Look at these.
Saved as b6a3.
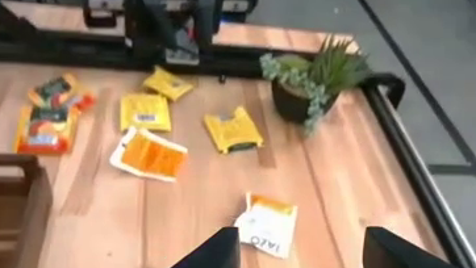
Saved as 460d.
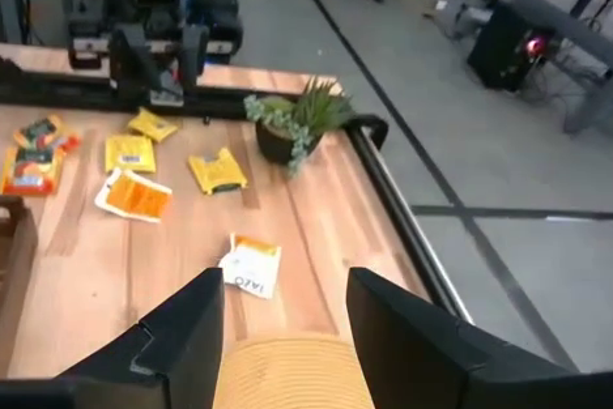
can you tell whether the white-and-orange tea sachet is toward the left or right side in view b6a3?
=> left
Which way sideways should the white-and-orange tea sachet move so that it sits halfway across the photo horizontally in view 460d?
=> right
